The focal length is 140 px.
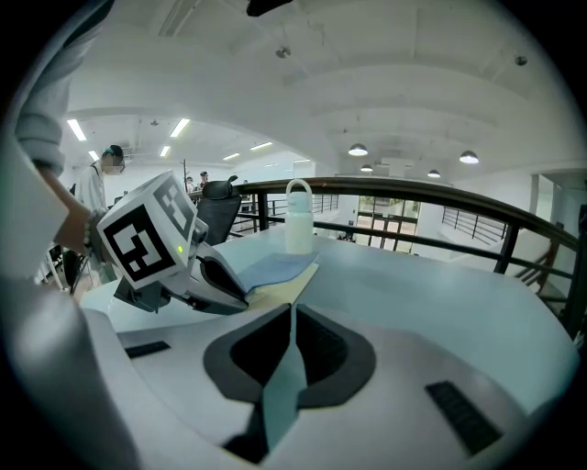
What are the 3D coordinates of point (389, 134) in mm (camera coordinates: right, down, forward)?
(3257, -3501, 3620)

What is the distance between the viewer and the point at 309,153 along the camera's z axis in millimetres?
3989

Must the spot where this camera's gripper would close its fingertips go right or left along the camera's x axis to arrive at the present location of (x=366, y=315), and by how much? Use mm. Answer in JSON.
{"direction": "right", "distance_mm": 132}

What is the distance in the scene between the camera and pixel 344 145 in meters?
5.114

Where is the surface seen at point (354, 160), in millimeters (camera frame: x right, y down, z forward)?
(2853, -3635, 5919)

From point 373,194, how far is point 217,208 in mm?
921

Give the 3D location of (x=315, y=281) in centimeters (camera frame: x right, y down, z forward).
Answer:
(4.7, 10.6, 30.7)

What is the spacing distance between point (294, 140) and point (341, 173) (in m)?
3.840

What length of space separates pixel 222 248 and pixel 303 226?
305mm

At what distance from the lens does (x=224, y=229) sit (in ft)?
2.551

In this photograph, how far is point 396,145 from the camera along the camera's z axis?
162.57 inches

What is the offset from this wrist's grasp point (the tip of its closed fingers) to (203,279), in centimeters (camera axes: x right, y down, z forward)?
(-10.5, 0.1, 4.0)

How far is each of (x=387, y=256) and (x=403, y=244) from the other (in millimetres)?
8075

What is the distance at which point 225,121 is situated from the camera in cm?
171.3

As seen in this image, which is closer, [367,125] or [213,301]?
[213,301]

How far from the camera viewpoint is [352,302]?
24.2 cm

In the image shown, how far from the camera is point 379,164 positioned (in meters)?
5.225

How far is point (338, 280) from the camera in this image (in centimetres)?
31.4

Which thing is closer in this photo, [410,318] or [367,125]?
[410,318]

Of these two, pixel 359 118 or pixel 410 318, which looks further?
pixel 359 118

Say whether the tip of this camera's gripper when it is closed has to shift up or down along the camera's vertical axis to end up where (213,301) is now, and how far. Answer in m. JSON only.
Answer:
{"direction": "down", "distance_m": 0.026}

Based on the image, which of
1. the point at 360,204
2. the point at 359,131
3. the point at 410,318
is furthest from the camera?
the point at 360,204

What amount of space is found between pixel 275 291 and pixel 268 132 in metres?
3.234

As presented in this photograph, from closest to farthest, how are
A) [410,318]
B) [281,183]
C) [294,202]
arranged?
1. [410,318]
2. [294,202]
3. [281,183]

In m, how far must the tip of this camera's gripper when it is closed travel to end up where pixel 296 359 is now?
0.115

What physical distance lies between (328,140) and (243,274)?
605.4 cm

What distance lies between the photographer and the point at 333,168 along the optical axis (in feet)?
19.178
